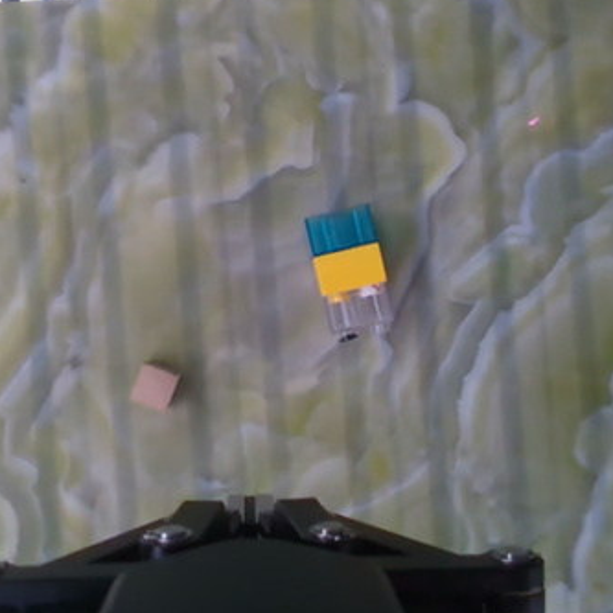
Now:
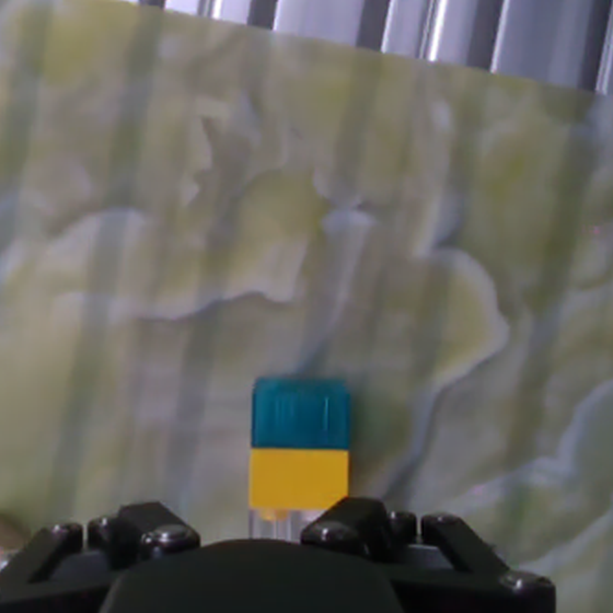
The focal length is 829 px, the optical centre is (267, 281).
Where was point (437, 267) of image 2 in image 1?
[405, 116]
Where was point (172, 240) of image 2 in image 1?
[221, 145]
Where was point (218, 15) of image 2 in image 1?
out of view
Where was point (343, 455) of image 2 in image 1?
[375, 246]
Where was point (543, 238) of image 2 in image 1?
[472, 77]
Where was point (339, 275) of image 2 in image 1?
[341, 139]
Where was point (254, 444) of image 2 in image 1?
[315, 254]
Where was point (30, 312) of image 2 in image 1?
[138, 219]
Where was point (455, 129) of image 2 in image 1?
[393, 19]
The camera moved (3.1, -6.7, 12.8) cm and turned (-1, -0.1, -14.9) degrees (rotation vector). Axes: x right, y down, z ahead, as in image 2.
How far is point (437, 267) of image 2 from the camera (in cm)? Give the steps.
Same point in image 1: (405, 116)
Lens distortion: small
With the camera's turn undone = (405, 116) rotated by (1, 0.1, 14.9) degrees = (447, 142)
Shift in y = 142 - 267 = -125 px
Pixels from centre = 142 - 281 = -139 px
Depth = (focal length × move down - pixels from centre × move ahead) / shift = (829 × (-6.7) - (-139) × 12.8) / (-125) = (-5554.3 - (-1779.2)) / (-125) = -3775.1 / (-125) = 30.2 cm
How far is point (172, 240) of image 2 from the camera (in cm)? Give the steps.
Same point in image 1: (221, 145)
Lens distortion: small
With the camera's turn undone = (221, 145) rotated by (1, 0.1, 14.9) degrees = (261, 123)
Shift in y = 123 - 240 = -117 px
Pixels from centre = 123 - 281 = -158 px
Depth = (focal length × move down - pixels from centre × move ahead) / shift = (829 × (-6.7) - (-158) × 12.8) / (-117) = (-5554.3 - (-2022.4)) / (-117) = -3531.9 / (-117) = 30.2 cm
